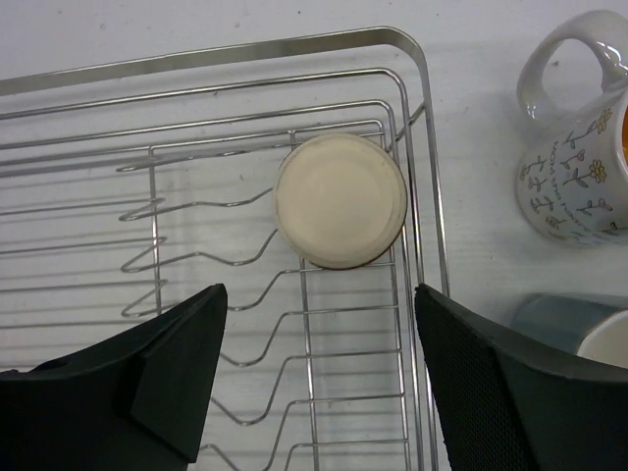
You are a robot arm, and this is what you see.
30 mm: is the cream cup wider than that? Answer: yes
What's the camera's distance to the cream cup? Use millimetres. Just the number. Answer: 181
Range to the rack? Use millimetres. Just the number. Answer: 196
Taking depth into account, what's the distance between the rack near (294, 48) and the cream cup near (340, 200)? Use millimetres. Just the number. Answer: 84
